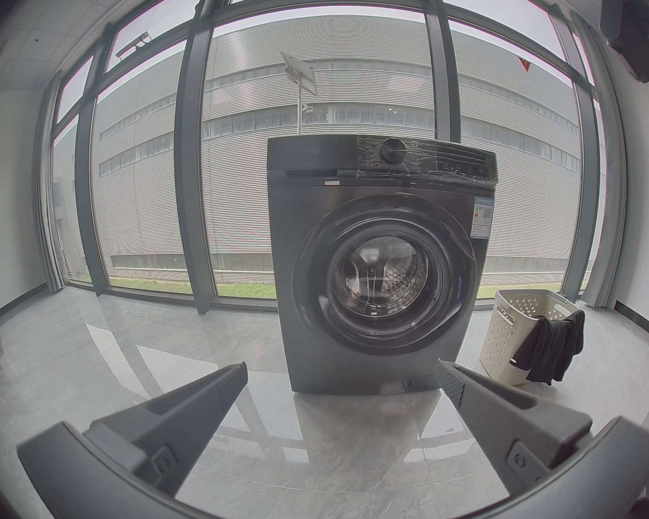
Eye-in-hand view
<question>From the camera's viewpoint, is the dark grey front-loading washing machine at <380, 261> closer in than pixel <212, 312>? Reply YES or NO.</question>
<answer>YES</answer>
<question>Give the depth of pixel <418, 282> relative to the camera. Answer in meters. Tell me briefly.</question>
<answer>Pixel <418, 282> appears at a camera distance of 0.533 m.</answer>
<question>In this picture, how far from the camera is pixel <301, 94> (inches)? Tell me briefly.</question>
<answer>From the lens, pixel <301, 94> is about 35.8 in away.</answer>
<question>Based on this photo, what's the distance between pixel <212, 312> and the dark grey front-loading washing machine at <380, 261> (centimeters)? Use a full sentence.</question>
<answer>Measured point to point, pixel <212, 312> and the dark grey front-loading washing machine at <380, 261> are 119.7 cm apart.</answer>
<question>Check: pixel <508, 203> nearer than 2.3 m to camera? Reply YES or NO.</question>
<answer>YES</answer>
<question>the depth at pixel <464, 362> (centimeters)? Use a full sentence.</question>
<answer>In this image, the depth of pixel <464, 362> is roughly 73.8 cm.</answer>
